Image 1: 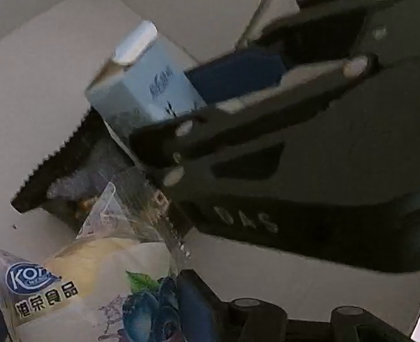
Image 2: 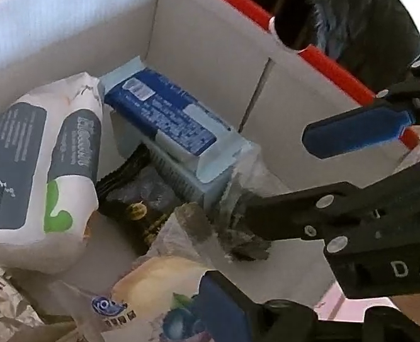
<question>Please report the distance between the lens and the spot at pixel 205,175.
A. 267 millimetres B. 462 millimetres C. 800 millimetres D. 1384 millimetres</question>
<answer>A</answer>
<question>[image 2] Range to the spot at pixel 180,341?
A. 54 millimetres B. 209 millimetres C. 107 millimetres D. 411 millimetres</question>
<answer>B</answer>
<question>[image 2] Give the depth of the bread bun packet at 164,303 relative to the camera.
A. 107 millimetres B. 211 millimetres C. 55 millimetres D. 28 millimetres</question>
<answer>B</answer>
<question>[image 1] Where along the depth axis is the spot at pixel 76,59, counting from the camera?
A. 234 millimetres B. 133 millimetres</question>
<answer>A</answer>
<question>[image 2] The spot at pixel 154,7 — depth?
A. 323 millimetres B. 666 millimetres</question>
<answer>A</answer>
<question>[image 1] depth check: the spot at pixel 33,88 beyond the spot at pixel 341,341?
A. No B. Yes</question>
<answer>B</answer>
